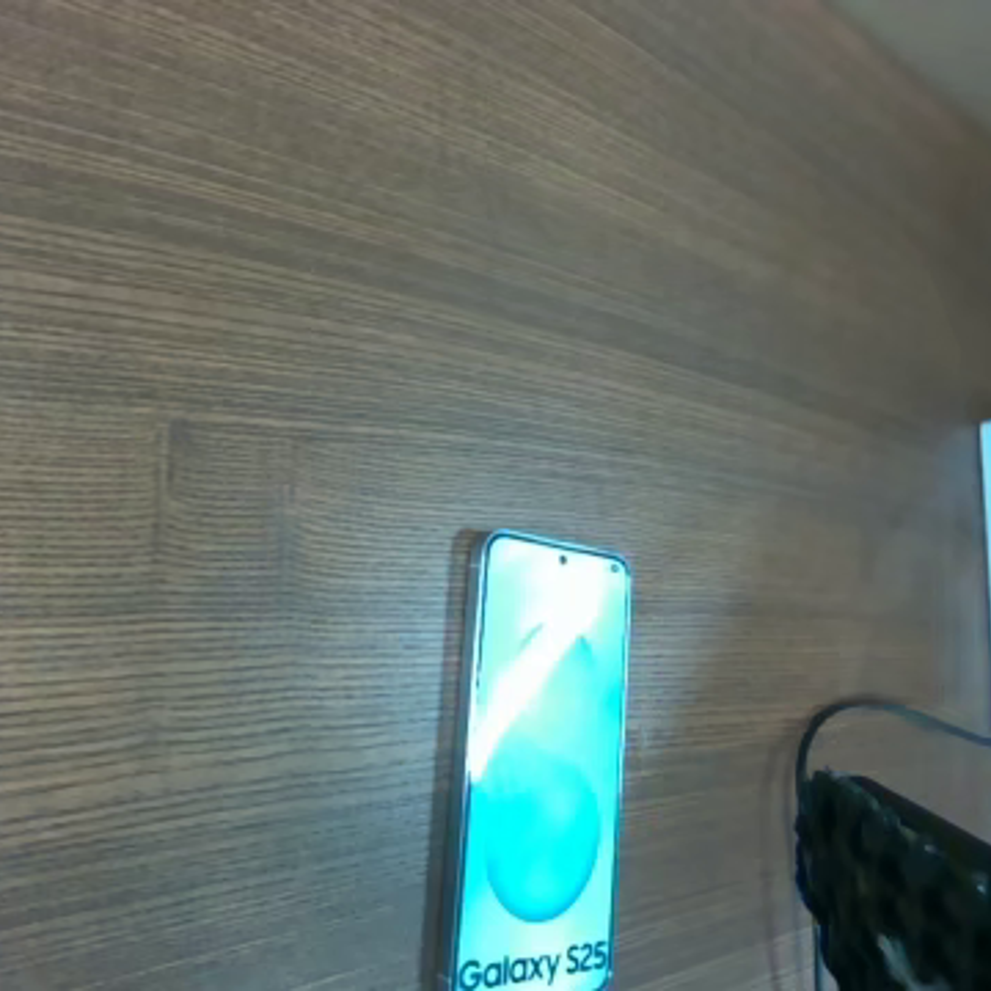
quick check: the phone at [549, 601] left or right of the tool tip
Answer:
Right
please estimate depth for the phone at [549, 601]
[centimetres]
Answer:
29.2 centimetres
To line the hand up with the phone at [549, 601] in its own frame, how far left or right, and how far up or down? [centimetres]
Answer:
Right by 4.9 centimetres, down by 8.7 centimetres
